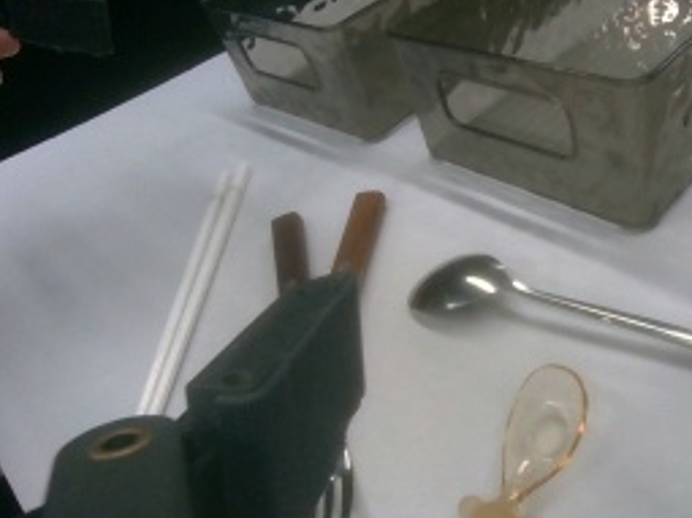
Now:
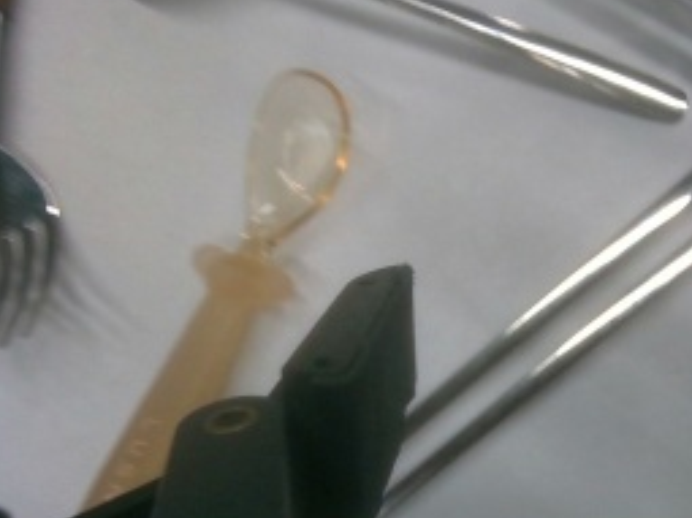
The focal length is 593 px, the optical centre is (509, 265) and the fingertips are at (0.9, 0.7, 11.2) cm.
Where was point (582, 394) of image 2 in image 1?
out of view
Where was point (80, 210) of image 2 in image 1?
[369, 471]
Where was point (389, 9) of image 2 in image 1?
[606, 328]
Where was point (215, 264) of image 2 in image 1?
[477, 512]
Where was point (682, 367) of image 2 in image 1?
out of view
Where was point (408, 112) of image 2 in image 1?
[628, 397]
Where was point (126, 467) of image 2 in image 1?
out of view
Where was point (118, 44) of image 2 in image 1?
[411, 356]
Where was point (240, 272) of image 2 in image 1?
out of view
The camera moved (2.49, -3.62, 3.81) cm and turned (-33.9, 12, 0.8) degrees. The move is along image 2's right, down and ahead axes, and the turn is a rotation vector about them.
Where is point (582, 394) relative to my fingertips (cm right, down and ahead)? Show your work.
Match in image 1: out of view, so can't triangulate
Depth by eye ~ 15.2 cm
Right of the camera = (x - centre x) * depth / focal length = (582 - 509) * 15.2 / 593 = 1.9 cm
Down from the camera = (y - centre y) * depth / focal length = (394 - 265) * 15.2 / 593 = 3.3 cm
From the fingertips = (right, down, depth) - fingertips = (1.9, 3.3, 15.2) - (0.9, 0.7, 11.2) = (1.0, 2.6, 4.0) cm
Between the fingers? no
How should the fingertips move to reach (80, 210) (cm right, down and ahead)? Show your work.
Match in image 1: (369, 471)
Lens distortion: small
Corrected for the turn = (369, 471) rotated by (33.9, -12, -0.8) degrees = (232, 112)
Shift in x = 232 - 80 = 152 px
Pixels from centre = 232 - 509 = -277 px
Depth = (focal length * move right - pixels from centre * move ahead) / shift = (593 * 2.49 - (-277) * 3.81) / 152 = (1476.57 - (-1055.37)) / 152 = 2531.94 / 152 = 16.7 cm
Right of the camera ~ -12.3 cm
Down from the camera ~ -1.6 cm
From the fingertips = (right, down, depth) - fingertips = (-12.3, -1.6, 16.7) - (0.9, 0.7, 11.2) = (-13.2, -2.3, 5.5) cm
Between the fingers? no
